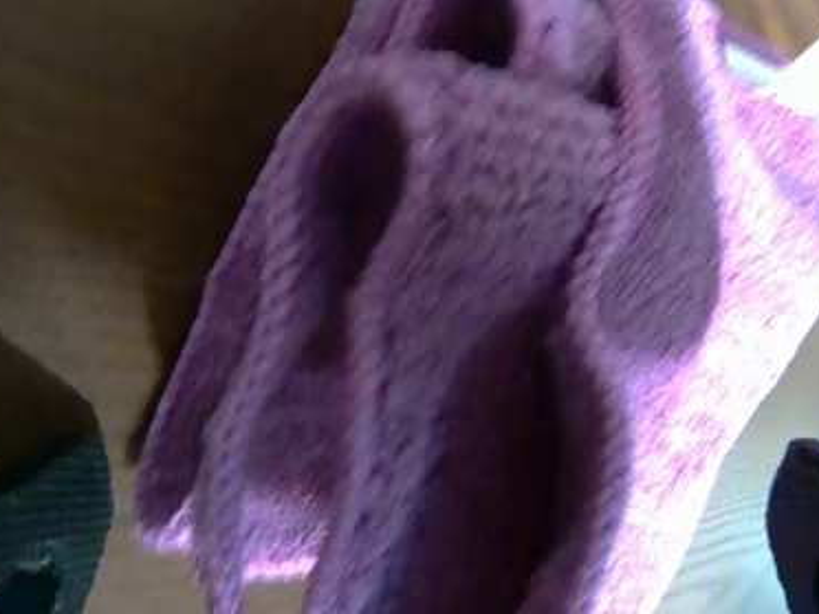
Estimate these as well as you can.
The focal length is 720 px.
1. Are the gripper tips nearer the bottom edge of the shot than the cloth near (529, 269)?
yes
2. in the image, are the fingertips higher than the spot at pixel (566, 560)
yes
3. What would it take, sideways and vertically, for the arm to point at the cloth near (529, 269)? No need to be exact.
right by 12 mm and up by 32 mm
